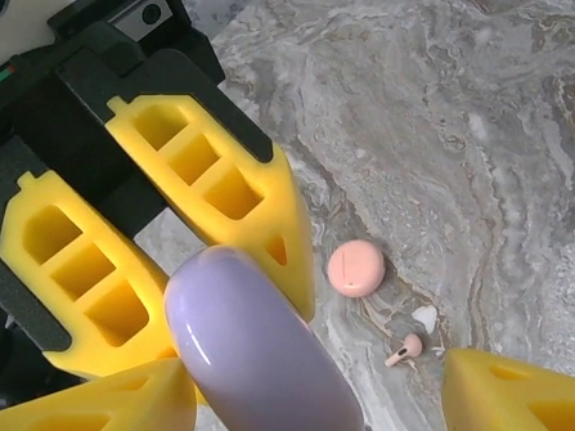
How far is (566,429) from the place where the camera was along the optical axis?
7.2cm

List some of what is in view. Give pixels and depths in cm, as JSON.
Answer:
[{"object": "wireless bluetooth earbuds", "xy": [403, 353], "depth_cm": 37.6}]

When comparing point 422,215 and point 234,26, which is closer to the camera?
point 422,215

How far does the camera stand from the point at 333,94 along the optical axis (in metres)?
0.55

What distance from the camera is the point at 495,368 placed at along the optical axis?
8.1cm

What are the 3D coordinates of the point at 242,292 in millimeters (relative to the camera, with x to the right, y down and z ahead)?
(-8, 14, 91)

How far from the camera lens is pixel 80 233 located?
11.3 centimetres

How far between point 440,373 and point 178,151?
314mm

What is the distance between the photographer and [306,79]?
23.17 inches

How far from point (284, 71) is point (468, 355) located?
1.861ft

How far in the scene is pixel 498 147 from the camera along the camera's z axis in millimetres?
423

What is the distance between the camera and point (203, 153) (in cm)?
11.7

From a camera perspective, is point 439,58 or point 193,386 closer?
point 193,386

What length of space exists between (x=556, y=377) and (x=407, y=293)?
33.7 cm

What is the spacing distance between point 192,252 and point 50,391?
7.66 inches

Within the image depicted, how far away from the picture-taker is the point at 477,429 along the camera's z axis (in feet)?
0.25

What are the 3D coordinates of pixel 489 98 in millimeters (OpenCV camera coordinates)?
(187, -108, 449)

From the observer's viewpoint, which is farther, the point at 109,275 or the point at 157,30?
the point at 157,30
